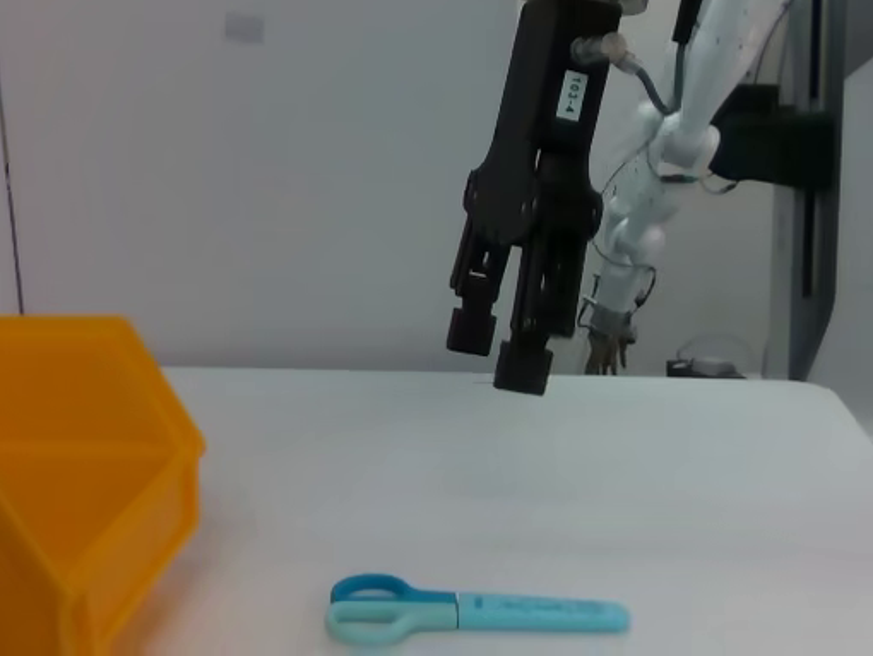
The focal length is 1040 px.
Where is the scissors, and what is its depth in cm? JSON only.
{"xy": [375, 612], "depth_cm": 43.4}
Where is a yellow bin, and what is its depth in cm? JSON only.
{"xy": [29, 449], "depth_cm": 48.4}
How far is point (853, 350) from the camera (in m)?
1.878
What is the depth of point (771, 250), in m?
2.130
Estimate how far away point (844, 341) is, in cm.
188.0
